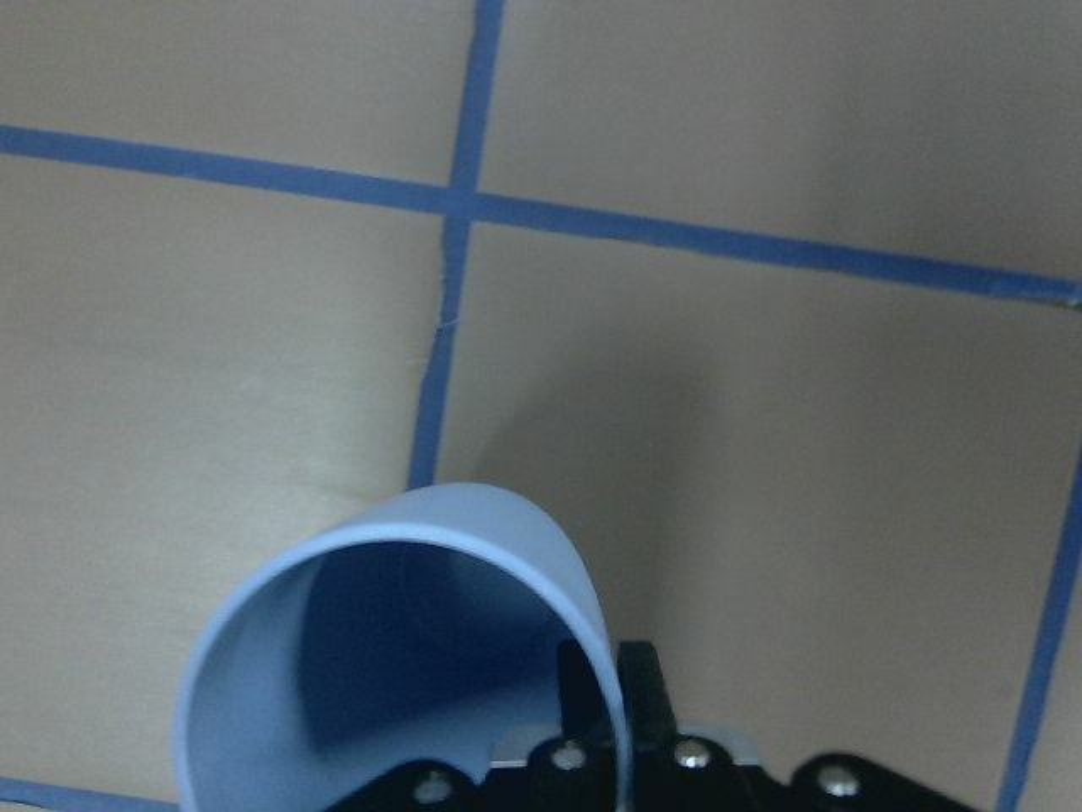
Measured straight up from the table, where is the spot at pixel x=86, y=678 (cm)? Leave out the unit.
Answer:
0.0
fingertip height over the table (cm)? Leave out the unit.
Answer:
12.7
